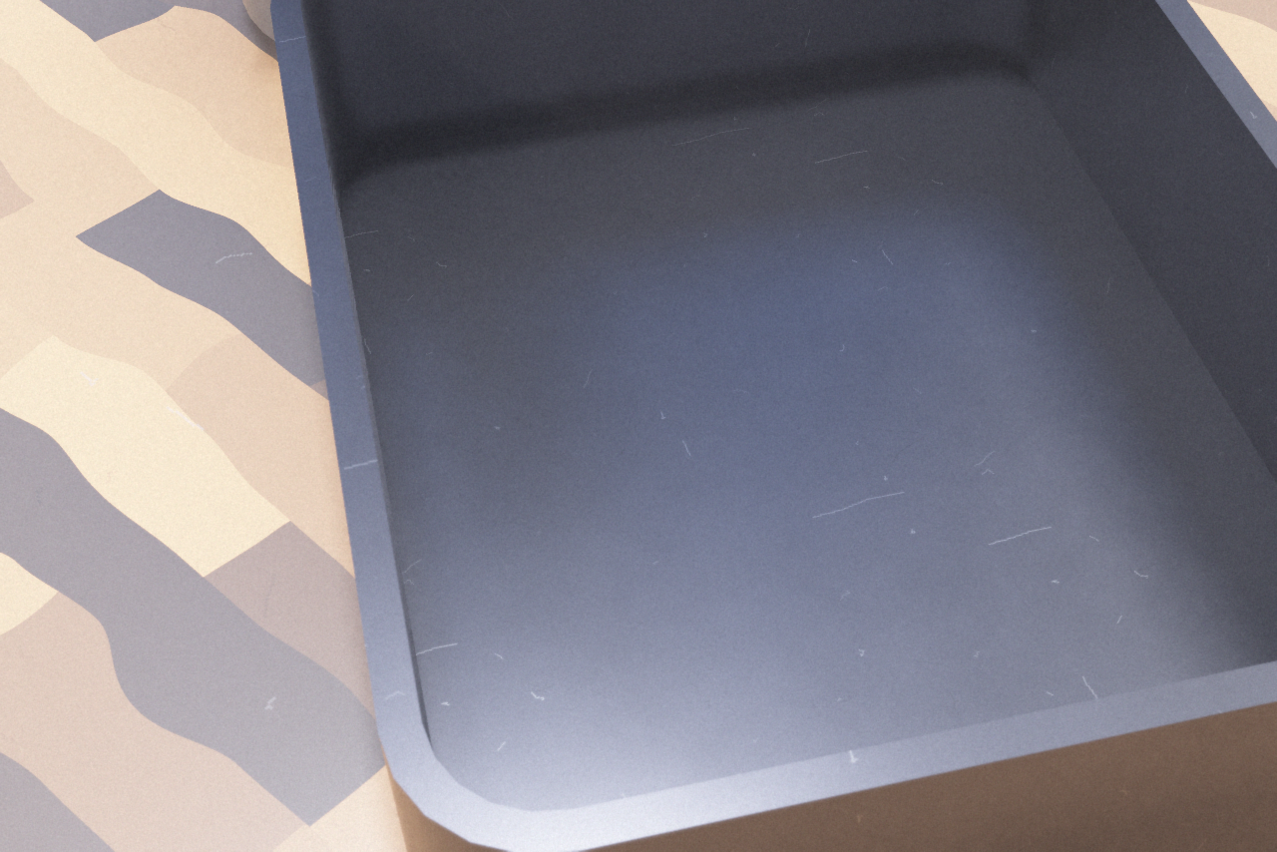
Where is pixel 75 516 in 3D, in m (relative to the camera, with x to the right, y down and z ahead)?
(-0.140, 0.022, 0.435)

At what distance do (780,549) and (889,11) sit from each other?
192 millimetres

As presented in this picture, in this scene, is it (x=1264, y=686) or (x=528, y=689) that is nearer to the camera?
(x=1264, y=686)

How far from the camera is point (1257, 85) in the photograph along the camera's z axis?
0.54 metres

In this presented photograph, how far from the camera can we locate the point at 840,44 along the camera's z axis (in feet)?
1.75

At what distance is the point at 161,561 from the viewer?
0.43m

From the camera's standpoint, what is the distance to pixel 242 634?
1.349 feet

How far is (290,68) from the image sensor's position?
43.6cm

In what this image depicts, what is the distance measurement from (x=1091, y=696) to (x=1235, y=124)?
142 millimetres

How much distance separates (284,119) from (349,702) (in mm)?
214

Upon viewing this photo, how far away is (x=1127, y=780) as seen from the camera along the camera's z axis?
1.051 ft

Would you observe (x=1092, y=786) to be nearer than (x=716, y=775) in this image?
Yes

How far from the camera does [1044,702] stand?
0.39 meters

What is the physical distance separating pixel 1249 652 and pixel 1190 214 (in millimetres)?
118

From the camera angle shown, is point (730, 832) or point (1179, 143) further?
point (1179, 143)

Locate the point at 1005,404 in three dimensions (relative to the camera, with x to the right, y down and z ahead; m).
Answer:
(0.094, -0.005, 0.451)

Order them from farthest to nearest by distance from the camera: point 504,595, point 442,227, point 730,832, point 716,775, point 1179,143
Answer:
point 442,227 > point 1179,143 > point 504,595 > point 716,775 > point 730,832

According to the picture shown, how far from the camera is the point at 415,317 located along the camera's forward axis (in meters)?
0.47

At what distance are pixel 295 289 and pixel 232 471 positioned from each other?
0.217ft

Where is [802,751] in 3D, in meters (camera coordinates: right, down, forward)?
(0.036, 0.071, 0.384)

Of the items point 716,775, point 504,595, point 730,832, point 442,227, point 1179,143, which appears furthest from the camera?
point 442,227

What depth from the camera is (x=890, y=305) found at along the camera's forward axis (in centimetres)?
47.5

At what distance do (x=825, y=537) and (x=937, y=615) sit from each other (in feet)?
0.11
